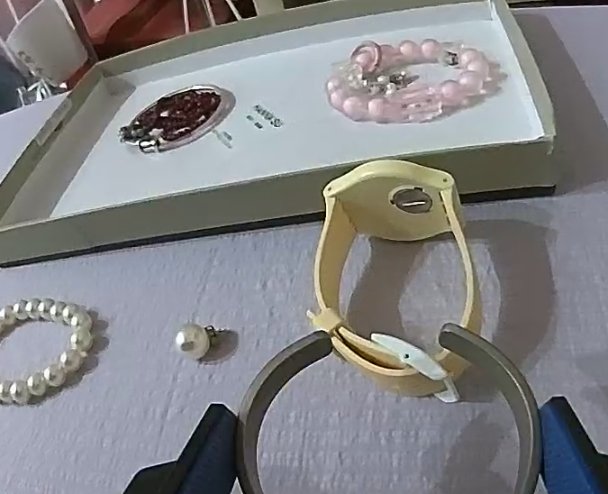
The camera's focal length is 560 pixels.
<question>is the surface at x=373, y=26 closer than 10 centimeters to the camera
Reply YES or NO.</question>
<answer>NO</answer>
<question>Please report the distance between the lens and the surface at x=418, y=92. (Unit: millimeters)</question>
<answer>about 268 millimeters</answer>
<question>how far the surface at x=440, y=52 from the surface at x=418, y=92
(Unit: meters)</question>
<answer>about 0.049 meters</answer>
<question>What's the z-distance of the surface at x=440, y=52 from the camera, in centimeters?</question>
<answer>about 29.7 centimeters</answer>
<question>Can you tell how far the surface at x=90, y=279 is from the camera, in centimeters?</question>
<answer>about 25.2 centimeters</answer>
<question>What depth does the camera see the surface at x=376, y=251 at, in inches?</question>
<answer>about 8.3 inches</answer>
